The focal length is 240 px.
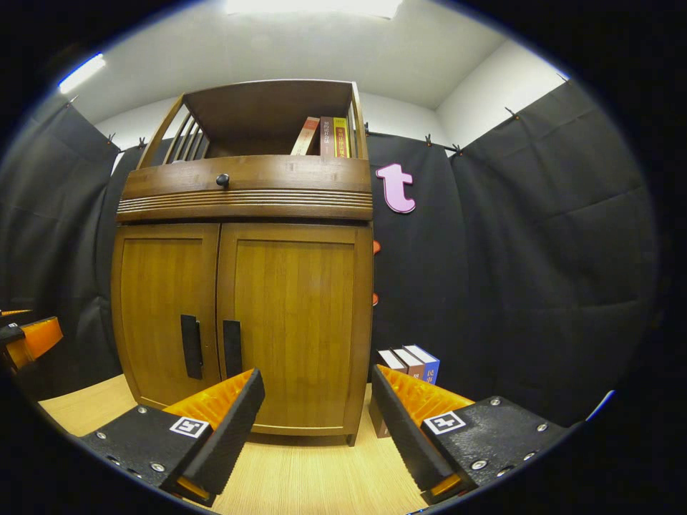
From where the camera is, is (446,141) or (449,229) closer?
(449,229)

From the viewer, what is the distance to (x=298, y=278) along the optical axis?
397 mm

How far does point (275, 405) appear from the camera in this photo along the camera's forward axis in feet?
1.17

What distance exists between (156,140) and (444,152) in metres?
1.39

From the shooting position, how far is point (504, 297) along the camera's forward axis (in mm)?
886

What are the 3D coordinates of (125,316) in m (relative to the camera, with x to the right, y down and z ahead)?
(-0.474, 0.149, 0.317)

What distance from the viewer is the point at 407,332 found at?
3.040ft

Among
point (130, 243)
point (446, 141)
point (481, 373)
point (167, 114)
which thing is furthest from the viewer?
point (446, 141)

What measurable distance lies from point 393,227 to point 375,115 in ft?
4.35

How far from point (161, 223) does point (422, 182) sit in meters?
1.11

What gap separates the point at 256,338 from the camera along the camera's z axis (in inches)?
14.55

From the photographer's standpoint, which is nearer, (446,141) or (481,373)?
(481,373)

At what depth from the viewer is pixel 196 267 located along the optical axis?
0.37 m

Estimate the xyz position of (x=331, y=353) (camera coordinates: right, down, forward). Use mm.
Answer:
(-17, 199, 386)

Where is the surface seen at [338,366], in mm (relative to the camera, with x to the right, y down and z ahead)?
(-2, 230, 385)

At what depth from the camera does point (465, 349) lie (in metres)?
0.96

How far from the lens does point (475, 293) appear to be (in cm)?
100.3

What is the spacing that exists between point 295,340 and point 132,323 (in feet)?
1.23

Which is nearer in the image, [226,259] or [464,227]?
[226,259]

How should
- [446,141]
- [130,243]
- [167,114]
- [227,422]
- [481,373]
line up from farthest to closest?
[446,141] → [481,373] → [167,114] → [130,243] → [227,422]

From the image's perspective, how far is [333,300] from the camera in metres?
0.40

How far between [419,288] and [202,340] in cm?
86.5

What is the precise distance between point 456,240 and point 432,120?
1.57 metres
